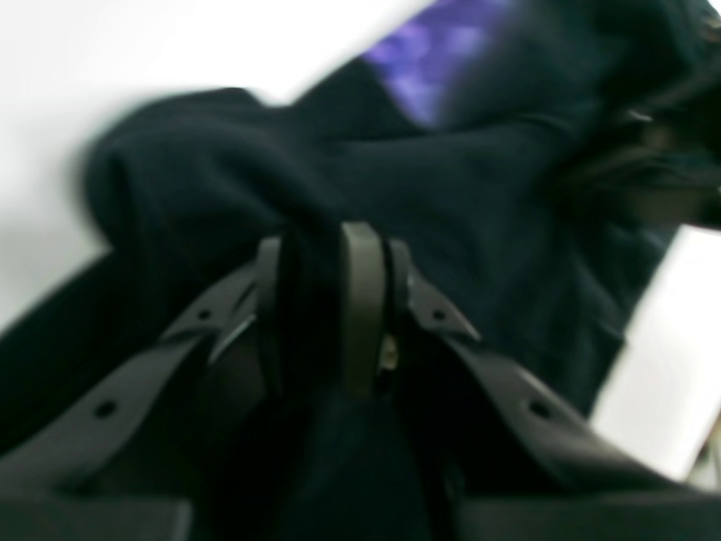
### What's the straight distance from pixel [514, 385] over to pixel [109, 344] in m?
0.103

### Need depth of pixel [485, 56] from the camera. [m]
0.180

### Which is at less depth: pixel [534, 101] or pixel [461, 173]?
pixel [461, 173]

### Which one's nearer, pixel [200, 350] or pixel [109, 344]?
pixel [200, 350]

### For this image, determine the depth of pixel [514, 385]. [m]
0.068

### Estimate the real-world distance between pixel [461, 173] and pixel [534, 101]. [m]
0.069

### How far would I have to move to get from pixel [200, 350] to pixel [182, 252] in a straight line in m?
0.048

